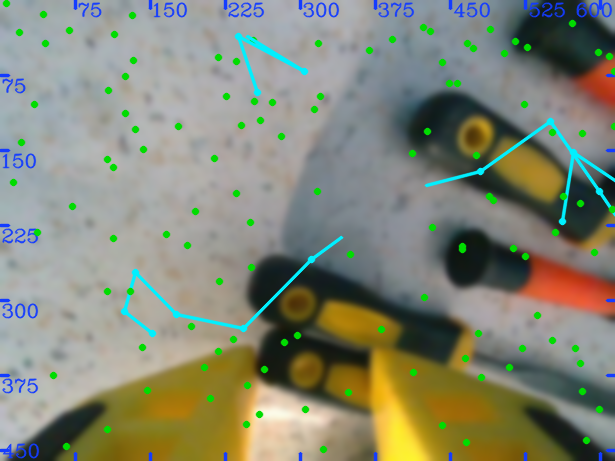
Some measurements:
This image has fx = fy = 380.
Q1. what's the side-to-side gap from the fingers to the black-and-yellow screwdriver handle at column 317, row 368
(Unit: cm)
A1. right: 0.1 cm

